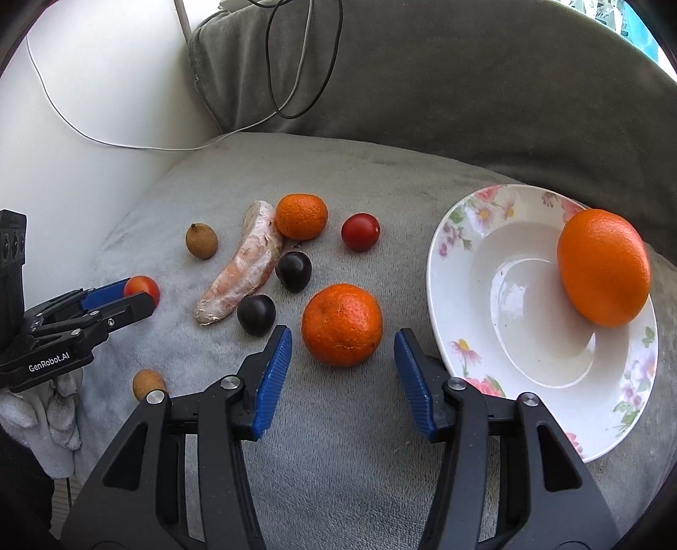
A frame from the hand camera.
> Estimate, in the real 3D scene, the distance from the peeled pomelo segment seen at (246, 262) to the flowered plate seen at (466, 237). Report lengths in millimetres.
136 mm.
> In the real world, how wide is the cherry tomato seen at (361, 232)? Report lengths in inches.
1.0 in.
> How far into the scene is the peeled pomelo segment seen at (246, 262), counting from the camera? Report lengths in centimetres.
16.0 cm.
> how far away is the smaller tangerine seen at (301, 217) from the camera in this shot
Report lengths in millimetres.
169 mm.
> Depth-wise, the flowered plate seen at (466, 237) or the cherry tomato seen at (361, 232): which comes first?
The flowered plate.
